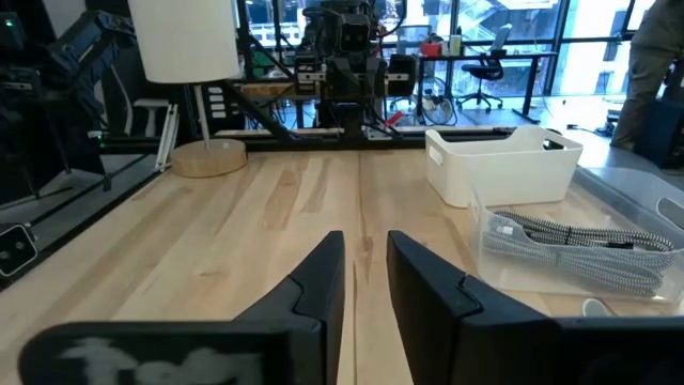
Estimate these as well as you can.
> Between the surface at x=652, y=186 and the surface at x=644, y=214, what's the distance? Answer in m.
0.036m
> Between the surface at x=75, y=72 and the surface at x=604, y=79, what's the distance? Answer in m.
4.972m
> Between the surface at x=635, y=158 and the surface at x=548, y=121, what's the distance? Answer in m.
0.960m
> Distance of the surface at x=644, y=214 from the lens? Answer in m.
0.390m
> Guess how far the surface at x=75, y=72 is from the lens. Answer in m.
0.723m
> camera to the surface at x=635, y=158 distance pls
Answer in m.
2.859m
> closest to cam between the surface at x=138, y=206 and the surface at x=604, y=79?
the surface at x=138, y=206
